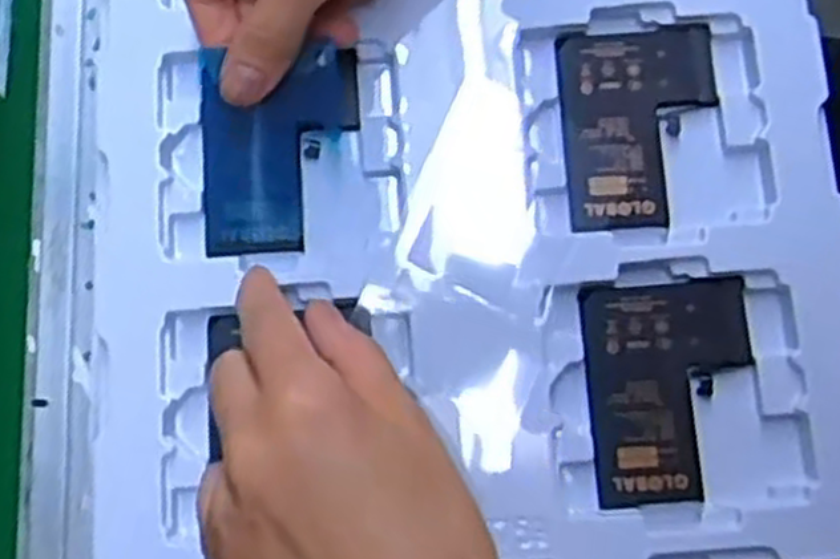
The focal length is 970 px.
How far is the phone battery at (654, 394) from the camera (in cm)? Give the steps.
Edge pixels: (668, 284), (668, 503)
Real size ~ 8.0 cm
Size in the image = 503 - 284 = 219 px
Depth = focal length * real size / size in the image = 970 * 8.0 / 219 = 35.4 cm
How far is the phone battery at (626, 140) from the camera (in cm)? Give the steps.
Edge pixels: (636, 31), (636, 229)
Real size ~ 7.7 cm
Size in the image = 229 - 31 = 198 px
Depth = focal length * real size / size in the image = 970 * 7.7 / 198 = 37.7 cm
